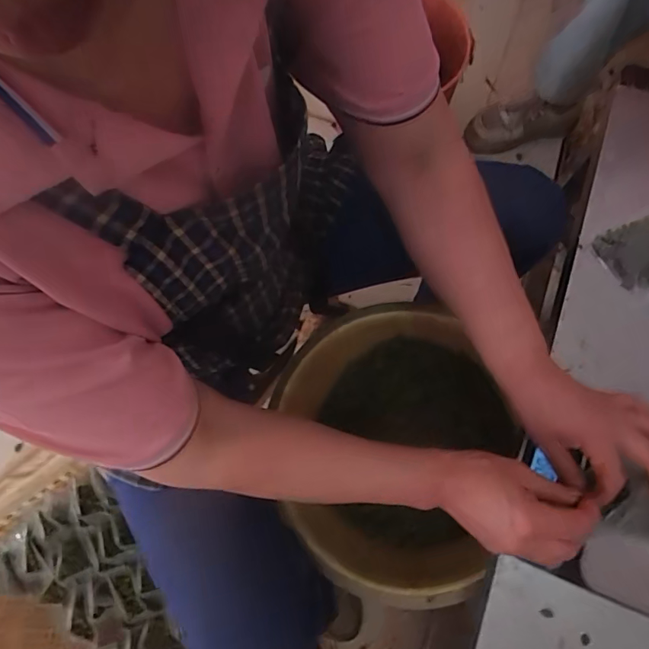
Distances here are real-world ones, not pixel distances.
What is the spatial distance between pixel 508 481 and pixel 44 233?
0.366 metres

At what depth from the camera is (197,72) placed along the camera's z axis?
0.227 m

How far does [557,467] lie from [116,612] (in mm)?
605

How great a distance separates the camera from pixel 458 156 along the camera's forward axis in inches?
15.51

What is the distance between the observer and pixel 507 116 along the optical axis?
1.058 meters

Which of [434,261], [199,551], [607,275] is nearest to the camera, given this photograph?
[434,261]

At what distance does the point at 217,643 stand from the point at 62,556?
334 mm

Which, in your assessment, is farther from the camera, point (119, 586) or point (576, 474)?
point (119, 586)

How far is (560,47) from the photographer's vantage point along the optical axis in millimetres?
864

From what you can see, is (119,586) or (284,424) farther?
(119,586)

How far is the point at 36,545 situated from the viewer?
63.7cm

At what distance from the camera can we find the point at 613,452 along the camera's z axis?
37.6 cm

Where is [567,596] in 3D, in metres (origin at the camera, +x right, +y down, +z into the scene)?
(0.240, 0.268, 0.453)

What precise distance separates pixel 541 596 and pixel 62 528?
0.613 m

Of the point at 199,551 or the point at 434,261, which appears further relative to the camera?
the point at 199,551

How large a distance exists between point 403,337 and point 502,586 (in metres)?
0.329

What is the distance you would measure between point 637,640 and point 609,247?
0.407m

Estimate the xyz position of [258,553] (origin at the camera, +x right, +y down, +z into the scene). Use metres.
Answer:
(-0.070, 0.243, 0.486)

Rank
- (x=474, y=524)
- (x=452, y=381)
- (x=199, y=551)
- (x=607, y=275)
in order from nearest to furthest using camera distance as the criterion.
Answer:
(x=474, y=524) → (x=199, y=551) → (x=607, y=275) → (x=452, y=381)

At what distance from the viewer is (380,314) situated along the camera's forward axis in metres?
0.627

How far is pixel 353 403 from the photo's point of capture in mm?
706

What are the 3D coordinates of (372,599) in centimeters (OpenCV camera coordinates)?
(8.8, 50.9, 84.7)

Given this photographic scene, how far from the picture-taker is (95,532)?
65.1 cm
